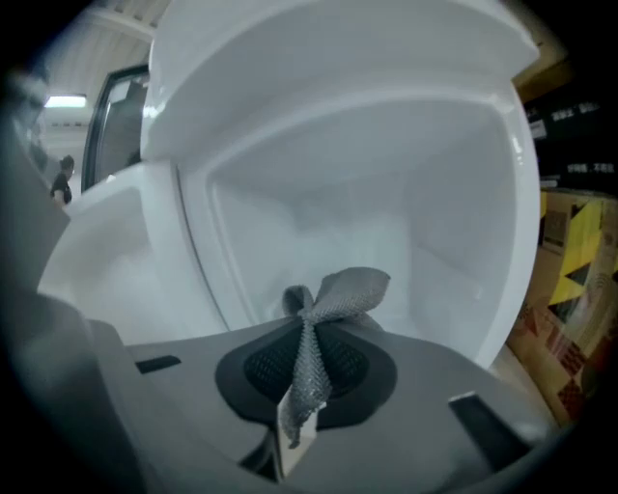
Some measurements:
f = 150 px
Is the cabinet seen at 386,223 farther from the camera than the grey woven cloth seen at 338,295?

Yes.

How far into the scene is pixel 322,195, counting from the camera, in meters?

About 0.224 meters.

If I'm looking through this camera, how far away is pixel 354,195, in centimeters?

About 21.8 centimeters.

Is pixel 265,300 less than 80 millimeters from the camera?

No.

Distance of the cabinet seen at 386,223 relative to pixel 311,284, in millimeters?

About 169 millimeters.

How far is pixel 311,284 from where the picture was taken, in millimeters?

About 264 millimeters.

